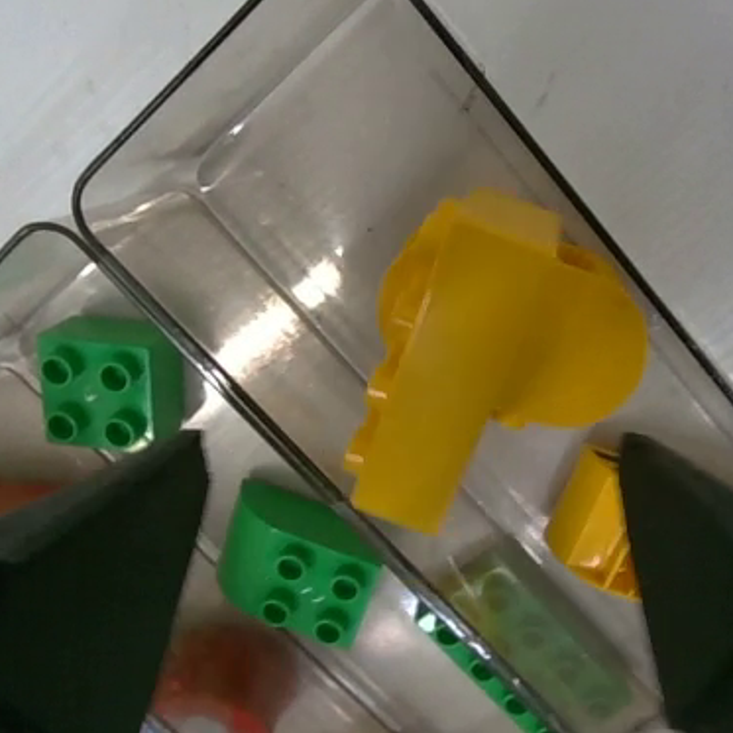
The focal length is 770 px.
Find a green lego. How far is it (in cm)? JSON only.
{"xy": [111, 370], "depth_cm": 20.3}
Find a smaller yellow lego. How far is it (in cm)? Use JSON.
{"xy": [586, 535], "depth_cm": 20.6}
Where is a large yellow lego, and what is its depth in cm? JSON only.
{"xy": [507, 325], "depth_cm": 14.3}
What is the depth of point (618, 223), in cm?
19.8
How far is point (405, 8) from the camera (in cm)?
18.6
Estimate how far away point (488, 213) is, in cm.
15.5
